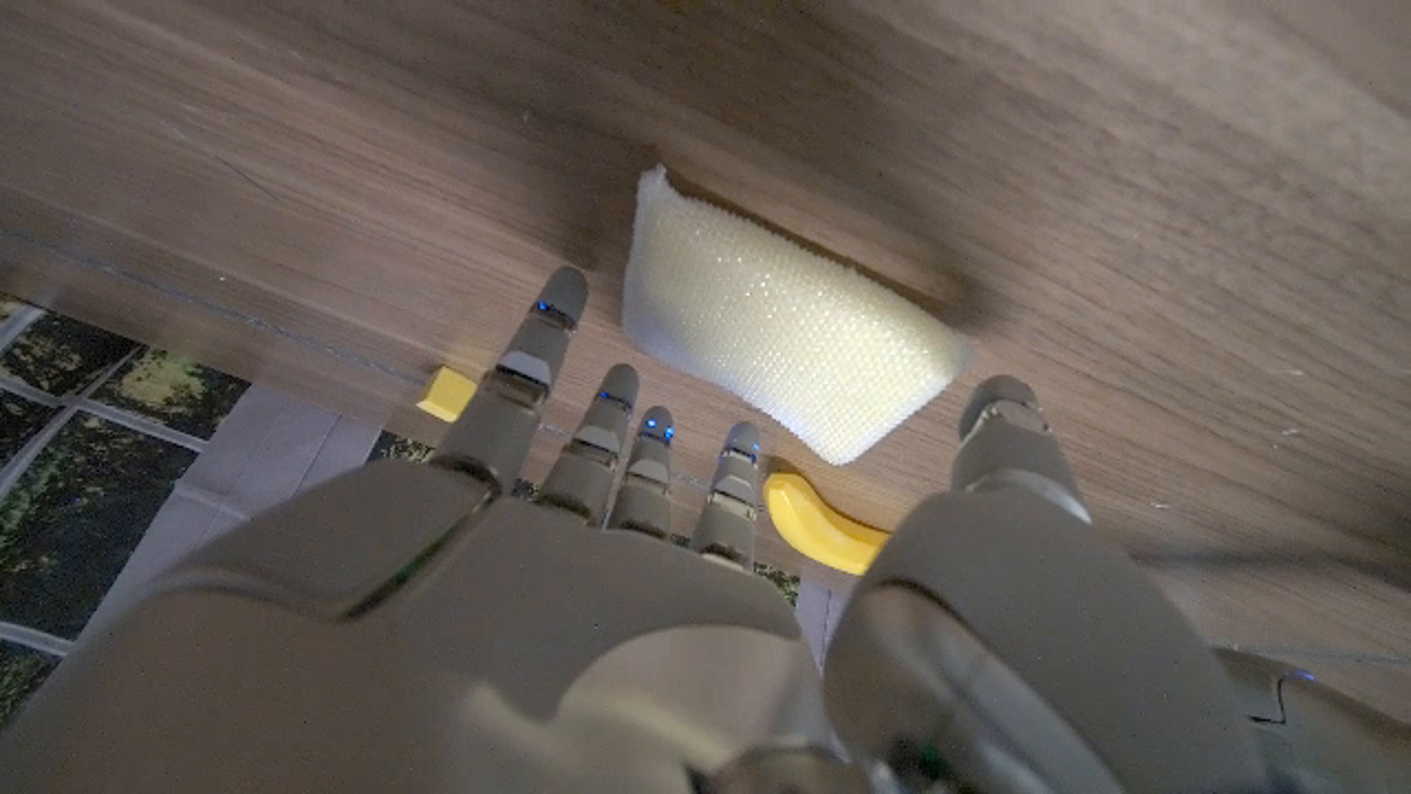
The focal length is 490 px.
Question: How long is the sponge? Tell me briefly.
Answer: Maybe 10.3 cm.

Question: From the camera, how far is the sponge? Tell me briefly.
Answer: Maybe 15.2 cm.

